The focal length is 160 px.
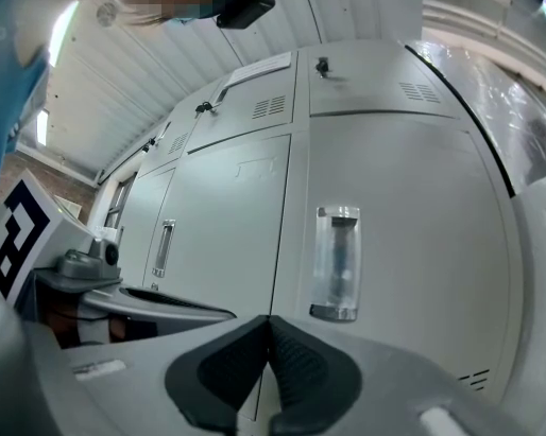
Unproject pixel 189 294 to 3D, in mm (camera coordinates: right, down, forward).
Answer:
(-125, 113, 207)

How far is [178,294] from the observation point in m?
0.214

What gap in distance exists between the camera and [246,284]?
182 millimetres

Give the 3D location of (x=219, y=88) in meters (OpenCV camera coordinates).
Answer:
(-0.186, -0.465, 0.480)

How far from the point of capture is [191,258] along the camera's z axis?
231mm

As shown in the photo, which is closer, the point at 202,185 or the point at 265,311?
the point at 265,311

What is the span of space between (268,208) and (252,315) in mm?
135

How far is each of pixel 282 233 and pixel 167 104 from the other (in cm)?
247.5

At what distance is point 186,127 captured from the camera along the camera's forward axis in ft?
1.450

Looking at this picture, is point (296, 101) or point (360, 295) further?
point (296, 101)

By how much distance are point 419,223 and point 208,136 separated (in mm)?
425

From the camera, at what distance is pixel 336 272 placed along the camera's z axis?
0.497 ft

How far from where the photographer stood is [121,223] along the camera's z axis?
0.417 m

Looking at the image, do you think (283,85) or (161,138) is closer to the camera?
(283,85)

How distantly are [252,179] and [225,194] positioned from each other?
50 millimetres

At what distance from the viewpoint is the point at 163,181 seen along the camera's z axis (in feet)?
1.204

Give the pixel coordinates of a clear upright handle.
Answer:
[335, 263]

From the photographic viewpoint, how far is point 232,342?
65 millimetres
